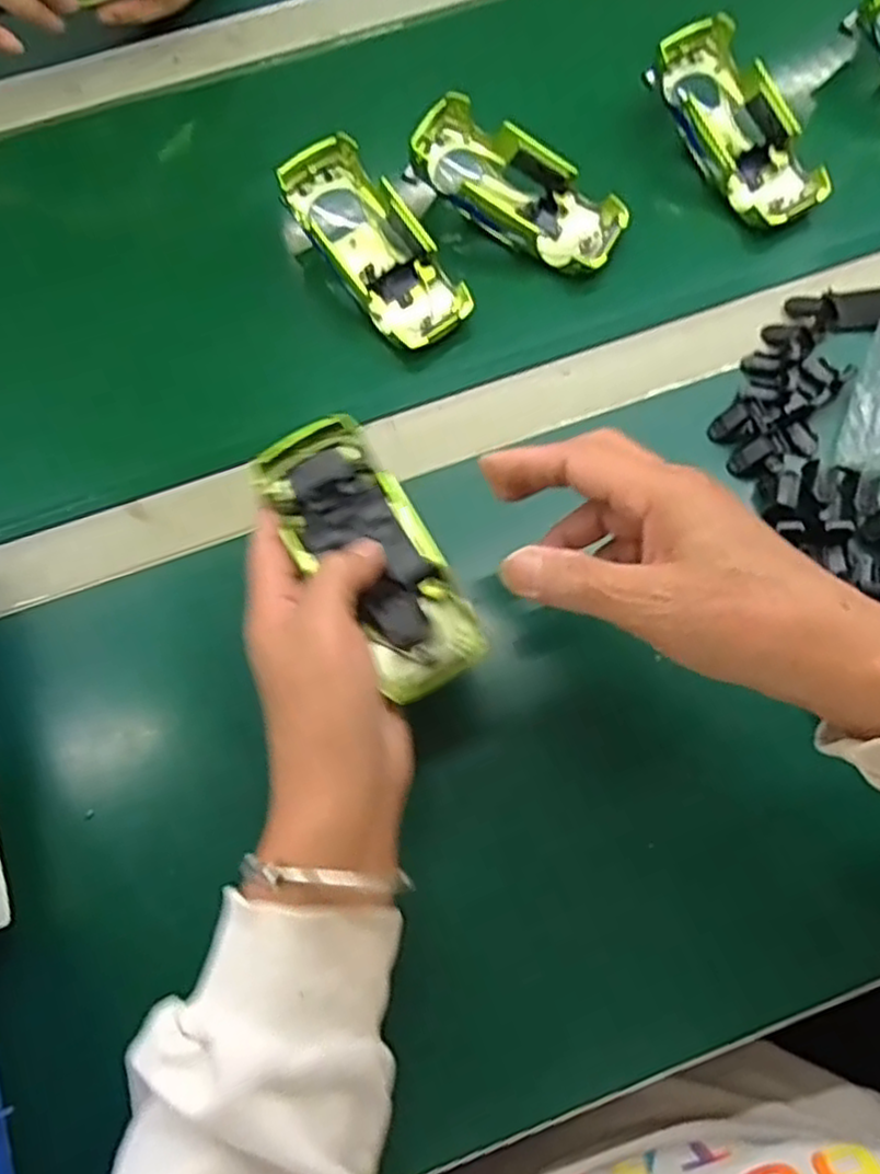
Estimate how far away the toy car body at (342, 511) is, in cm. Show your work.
Opposite edges: (292, 434), (445, 685)
Real span ~ 13.3 cm
Span in pixels = sqrt((445 - 292)**2 + (685 - 434)**2) = 294 px
Focal length ~ 780 px
Depth = focal length * real span / span in pixels = 780 * 13.3 / 294 = 35.3 cm
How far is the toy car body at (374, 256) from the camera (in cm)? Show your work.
Opposite edges: (297, 153), (441, 340)
Real span ~ 14.0 cm
Span in pixels = sqrt((441 - 297)**2 + (340 - 153)**2) = 236 px
Depth = focal length * real span / span in pixels = 780 * 14.0 / 236 = 46.3 cm
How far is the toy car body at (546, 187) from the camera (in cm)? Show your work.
Opposite edges: (419, 121), (611, 254)
Real span ~ 14.2 cm
Span in pixels = sqrt((611 - 419)**2 + (254 - 121)**2) = 234 px
Depth = focal length * real span / span in pixels = 780 * 14.2 / 234 = 47.3 cm
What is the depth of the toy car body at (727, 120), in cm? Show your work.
Opposite edges: (678, 29), (796, 219)
Real span ~ 13.9 cm
Span in pixels = sqrt((796 - 678)**2 + (219 - 29)**2) = 224 px
Depth = focal length * real span / span in pixels = 780 * 13.9 / 224 = 48.4 cm
